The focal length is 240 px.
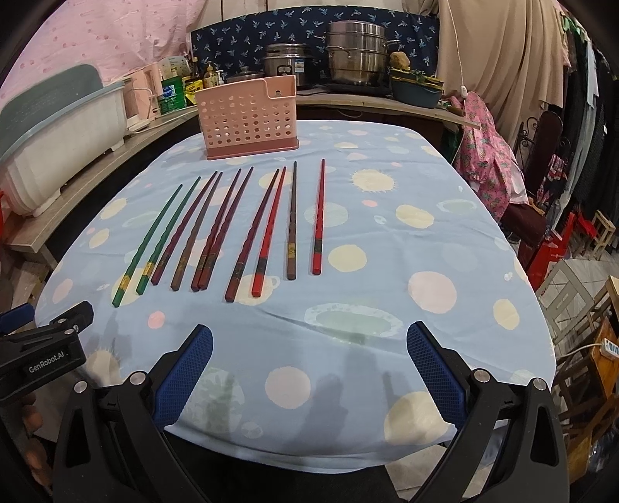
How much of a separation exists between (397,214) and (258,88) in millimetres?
311

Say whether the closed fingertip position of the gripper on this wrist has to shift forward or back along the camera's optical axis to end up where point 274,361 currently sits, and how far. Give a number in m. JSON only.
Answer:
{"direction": "forward", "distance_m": 0.024}

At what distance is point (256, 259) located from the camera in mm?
222

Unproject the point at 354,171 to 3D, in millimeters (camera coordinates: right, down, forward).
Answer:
(65, -133, 340)

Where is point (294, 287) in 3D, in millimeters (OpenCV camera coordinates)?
(-14, 23, 199)

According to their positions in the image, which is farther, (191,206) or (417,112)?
(417,112)

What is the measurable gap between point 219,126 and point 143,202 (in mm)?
192

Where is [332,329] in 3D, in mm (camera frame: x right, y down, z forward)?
(16, 51, 170)

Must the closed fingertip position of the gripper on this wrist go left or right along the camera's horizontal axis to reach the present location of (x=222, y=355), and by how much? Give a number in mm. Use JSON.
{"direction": "left", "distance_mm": 65}

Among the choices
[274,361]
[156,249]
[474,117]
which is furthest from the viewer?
[474,117]

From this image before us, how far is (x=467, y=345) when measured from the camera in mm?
149

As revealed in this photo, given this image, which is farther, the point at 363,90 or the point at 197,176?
the point at 363,90

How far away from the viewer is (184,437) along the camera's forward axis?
0.11 m

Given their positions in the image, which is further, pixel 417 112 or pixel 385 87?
pixel 385 87

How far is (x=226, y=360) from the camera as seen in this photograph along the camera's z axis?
15.3 centimetres

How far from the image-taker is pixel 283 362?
15.3 centimetres

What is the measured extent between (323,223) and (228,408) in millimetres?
196

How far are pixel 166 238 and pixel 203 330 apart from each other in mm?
204

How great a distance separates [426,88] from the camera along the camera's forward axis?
670mm

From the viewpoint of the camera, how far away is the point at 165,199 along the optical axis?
0.32 m

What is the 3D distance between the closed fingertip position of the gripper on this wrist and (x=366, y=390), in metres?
0.06

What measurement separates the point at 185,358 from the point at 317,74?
4.889 ft

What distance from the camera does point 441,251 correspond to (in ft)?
0.72

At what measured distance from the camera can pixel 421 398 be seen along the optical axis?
128mm

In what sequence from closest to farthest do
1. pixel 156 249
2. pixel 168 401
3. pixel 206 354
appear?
pixel 168 401 < pixel 206 354 < pixel 156 249

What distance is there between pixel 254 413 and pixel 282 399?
0.070 ft

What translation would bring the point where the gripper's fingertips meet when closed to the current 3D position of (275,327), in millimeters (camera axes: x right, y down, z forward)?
(-28, 14, 43)
